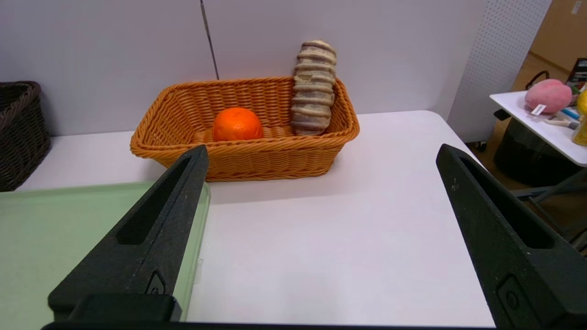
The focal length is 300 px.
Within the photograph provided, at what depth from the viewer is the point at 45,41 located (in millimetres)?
446

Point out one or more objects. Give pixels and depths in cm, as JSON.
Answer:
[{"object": "orange basket", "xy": [256, 156], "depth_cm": 38.2}]

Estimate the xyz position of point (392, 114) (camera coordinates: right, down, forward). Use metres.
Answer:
(0.184, -0.100, 0.568)

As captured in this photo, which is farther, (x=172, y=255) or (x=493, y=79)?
(x=493, y=79)

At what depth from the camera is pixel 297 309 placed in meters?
0.293

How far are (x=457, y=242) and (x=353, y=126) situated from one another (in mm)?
185

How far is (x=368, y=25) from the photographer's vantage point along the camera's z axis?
46.8 cm

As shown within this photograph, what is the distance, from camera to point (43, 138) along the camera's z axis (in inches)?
19.61

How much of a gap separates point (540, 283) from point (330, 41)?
1.559ft

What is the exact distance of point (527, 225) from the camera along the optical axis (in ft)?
0.261

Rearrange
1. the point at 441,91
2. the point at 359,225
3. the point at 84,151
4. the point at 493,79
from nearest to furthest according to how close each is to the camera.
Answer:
1. the point at 359,225
2. the point at 84,151
3. the point at 441,91
4. the point at 493,79

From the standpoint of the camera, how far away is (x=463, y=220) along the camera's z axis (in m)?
0.098

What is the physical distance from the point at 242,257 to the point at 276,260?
0.131 ft

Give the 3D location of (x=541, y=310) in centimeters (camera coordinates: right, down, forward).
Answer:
(5.3, 3.1, 6.4)

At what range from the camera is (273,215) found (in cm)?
38.6

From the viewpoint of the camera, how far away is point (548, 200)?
50.07 inches

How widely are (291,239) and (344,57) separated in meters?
0.319

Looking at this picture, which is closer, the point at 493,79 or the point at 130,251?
the point at 130,251
